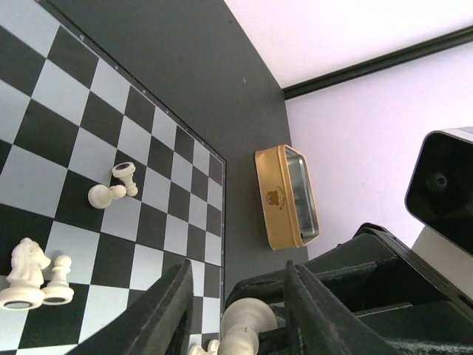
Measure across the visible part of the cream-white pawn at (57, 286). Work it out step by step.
True size ≈ 2.4 cm
Edges: (56, 259), (58, 305)
Size in the image = √((58 − 56)² + (305 − 259)²) = 46 px
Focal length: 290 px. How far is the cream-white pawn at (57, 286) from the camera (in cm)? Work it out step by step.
Distance = focal length × true size / size in the image = 290 × 2.4 / 46 = 15.1 cm
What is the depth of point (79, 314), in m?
0.16
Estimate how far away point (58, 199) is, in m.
0.17
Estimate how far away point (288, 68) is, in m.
0.82
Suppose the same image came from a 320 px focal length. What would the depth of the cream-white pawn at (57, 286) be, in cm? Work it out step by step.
Distance = focal length × true size / size in the image = 320 × 2.4 / 46 = 16.7 cm
